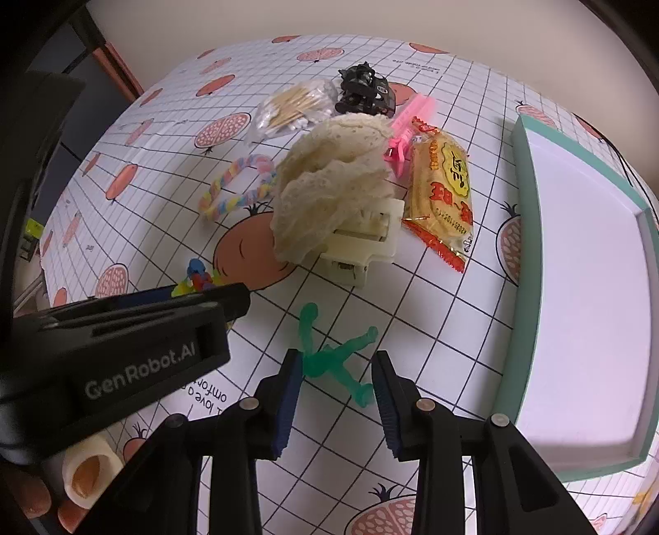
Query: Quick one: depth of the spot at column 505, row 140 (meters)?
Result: 0.174
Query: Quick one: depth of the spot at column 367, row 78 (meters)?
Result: 0.170
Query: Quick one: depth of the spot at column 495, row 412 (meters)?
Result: 0.114
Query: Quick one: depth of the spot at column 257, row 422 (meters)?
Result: 0.070
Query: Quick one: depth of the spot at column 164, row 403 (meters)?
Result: 0.146
